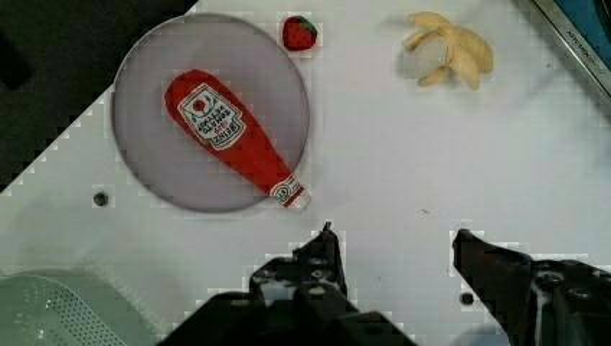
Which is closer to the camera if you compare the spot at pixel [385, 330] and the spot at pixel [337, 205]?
the spot at pixel [385, 330]
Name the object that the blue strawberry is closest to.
The strawberry is red, not blue, and it is closest to the round plate.
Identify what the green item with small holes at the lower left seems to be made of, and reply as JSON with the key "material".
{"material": "plastic"}
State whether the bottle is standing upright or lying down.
Lying down
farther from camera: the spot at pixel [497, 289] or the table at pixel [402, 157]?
the table at pixel [402, 157]
